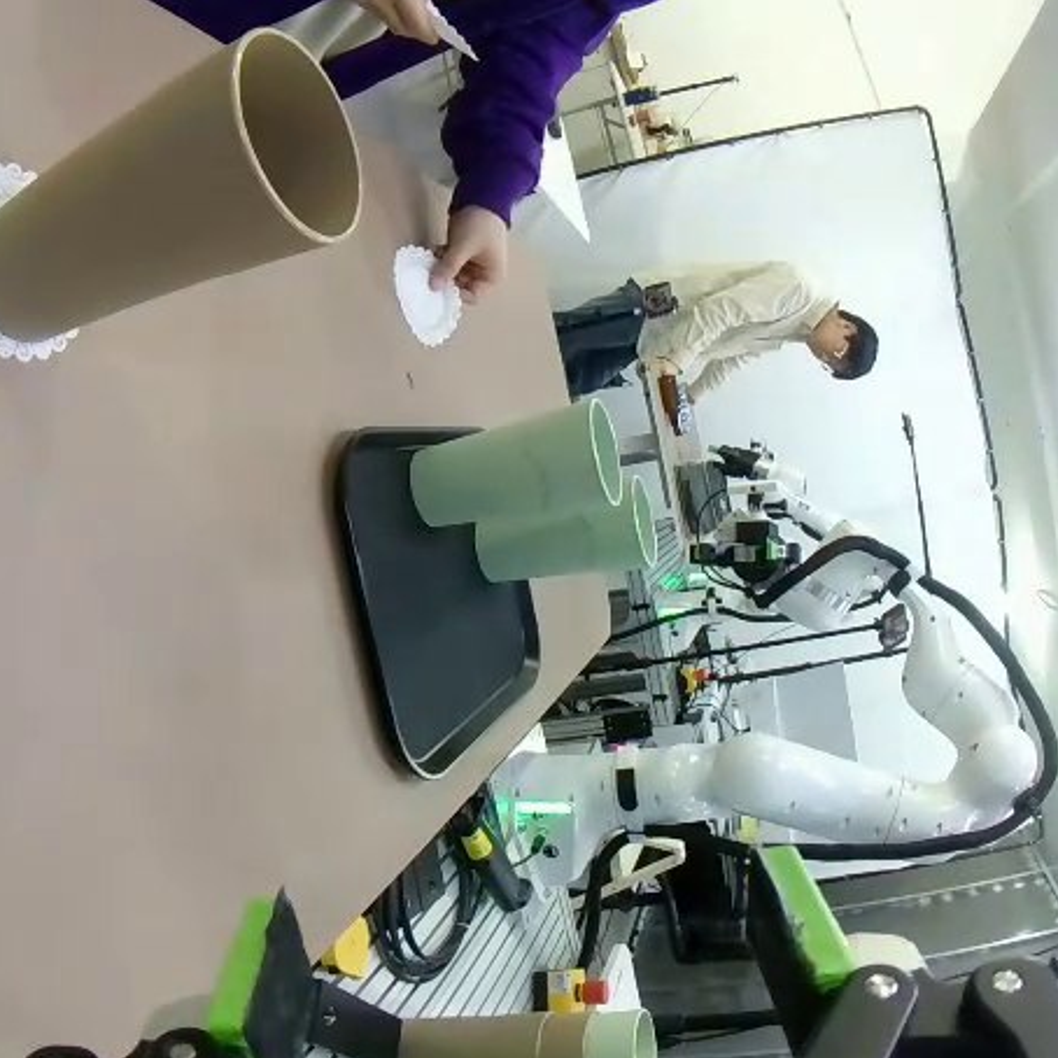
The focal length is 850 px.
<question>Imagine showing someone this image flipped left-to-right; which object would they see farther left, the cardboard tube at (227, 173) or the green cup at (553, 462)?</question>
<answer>The green cup</answer>
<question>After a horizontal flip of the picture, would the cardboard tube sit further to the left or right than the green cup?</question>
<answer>Right</answer>
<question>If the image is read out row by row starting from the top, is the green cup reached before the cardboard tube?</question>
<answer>No</answer>
